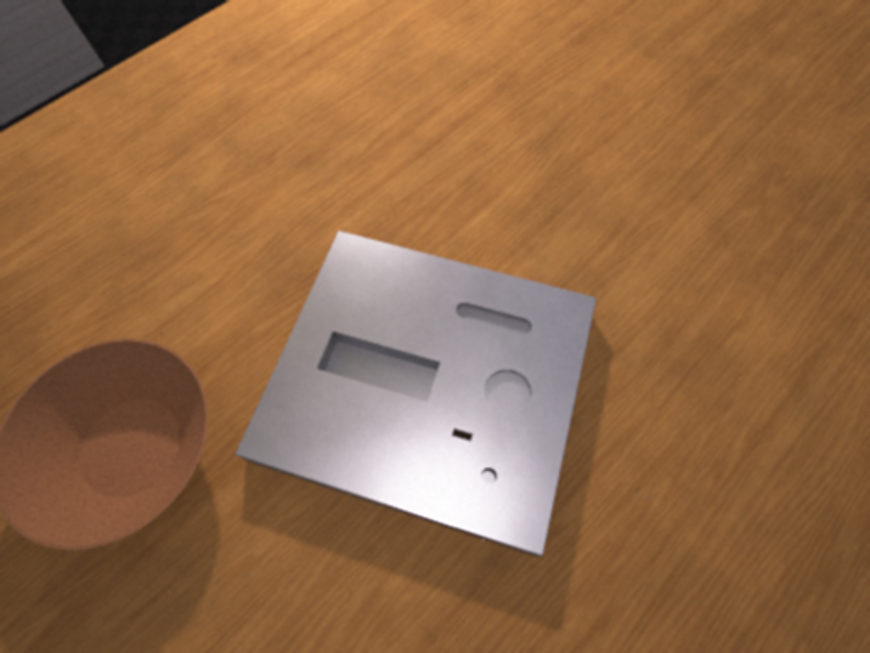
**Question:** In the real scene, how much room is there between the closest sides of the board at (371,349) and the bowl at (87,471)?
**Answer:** ~1.7 cm.

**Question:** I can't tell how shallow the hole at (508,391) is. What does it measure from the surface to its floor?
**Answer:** ~0.4 cm.

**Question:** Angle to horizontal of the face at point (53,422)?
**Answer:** ~46 deg.

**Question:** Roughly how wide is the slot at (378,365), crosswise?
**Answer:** ~2.6 cm.

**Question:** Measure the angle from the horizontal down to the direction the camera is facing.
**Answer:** ~65 deg.

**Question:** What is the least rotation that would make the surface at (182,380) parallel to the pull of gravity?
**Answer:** ~42 deg.

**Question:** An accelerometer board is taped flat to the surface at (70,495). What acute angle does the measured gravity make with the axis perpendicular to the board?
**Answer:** ~45 deg.

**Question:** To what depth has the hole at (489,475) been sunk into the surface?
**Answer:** ~1.3 cm.

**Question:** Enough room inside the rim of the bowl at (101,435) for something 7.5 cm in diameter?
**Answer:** Yep.

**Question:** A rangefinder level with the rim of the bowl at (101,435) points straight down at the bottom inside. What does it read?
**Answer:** ~2.8 cm.

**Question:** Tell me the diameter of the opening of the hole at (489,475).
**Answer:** ~0.9 cm.

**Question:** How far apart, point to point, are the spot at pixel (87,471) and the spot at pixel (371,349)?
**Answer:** ~17.6 cm.

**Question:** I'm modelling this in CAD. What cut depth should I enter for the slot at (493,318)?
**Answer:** ~0.5 cm.

